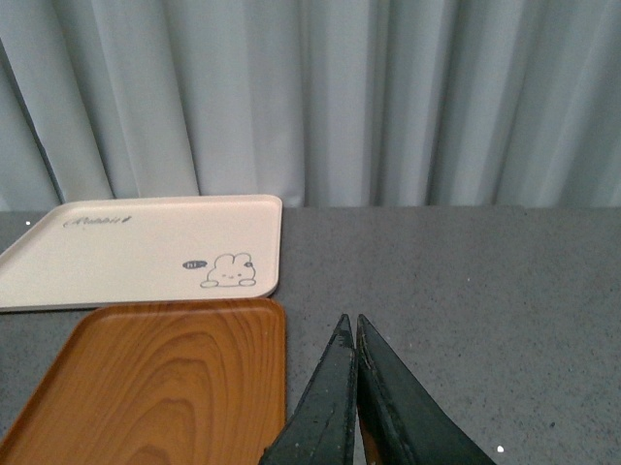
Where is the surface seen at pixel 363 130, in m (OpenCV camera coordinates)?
(0.080, -0.163, 0.589)

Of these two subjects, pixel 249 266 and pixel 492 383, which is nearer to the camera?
pixel 492 383

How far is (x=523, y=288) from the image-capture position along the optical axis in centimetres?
46.8

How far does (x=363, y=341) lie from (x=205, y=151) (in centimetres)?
57.9

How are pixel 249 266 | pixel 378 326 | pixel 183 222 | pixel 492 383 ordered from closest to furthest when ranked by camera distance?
pixel 492 383, pixel 378 326, pixel 249 266, pixel 183 222

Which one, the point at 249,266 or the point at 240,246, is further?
the point at 240,246

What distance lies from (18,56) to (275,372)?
1.703 feet

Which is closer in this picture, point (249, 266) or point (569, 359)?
point (569, 359)

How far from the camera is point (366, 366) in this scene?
0.080 metres

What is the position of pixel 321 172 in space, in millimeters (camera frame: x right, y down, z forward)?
(17, -106, 642)

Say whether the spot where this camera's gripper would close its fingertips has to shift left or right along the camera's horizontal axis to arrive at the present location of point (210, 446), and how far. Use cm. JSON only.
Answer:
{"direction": "left", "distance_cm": 8.8}

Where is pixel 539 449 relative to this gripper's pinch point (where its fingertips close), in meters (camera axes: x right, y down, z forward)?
(0.171, 0.145, 0.200)

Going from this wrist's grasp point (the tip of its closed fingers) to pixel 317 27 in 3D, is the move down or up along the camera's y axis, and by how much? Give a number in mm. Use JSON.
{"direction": "up", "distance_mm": 309}

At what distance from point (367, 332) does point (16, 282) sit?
56.1cm

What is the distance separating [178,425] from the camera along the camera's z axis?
0.320 m

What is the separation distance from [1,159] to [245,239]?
1.308ft

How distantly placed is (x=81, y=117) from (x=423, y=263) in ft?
1.764

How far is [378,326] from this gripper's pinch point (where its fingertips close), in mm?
331

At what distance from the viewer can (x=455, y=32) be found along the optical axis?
0.548 metres

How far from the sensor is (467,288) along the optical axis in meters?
0.469

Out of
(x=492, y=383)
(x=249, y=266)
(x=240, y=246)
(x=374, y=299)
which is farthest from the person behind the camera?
(x=240, y=246)

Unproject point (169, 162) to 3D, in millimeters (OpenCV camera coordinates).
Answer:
(-223, -118, 607)

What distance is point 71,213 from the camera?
0.641 meters

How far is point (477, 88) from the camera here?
565 millimetres

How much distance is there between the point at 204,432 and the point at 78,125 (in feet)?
1.602

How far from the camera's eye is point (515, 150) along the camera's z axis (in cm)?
62.8

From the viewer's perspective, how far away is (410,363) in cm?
37.4
